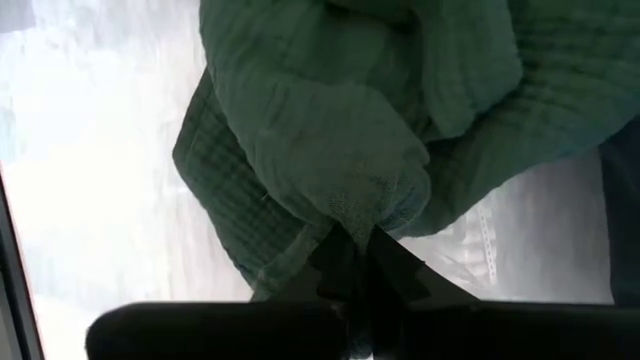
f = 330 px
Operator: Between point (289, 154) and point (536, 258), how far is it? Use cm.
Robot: Around 13.9 cm.
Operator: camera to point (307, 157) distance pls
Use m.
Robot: It's about 0.112 m away.
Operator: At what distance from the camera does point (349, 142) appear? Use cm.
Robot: Around 11.1 cm.
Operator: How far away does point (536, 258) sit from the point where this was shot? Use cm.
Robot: It's about 16.3 cm away.
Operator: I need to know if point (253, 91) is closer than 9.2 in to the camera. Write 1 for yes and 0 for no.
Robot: 1
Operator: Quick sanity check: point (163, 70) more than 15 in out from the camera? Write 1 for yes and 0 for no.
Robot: 0
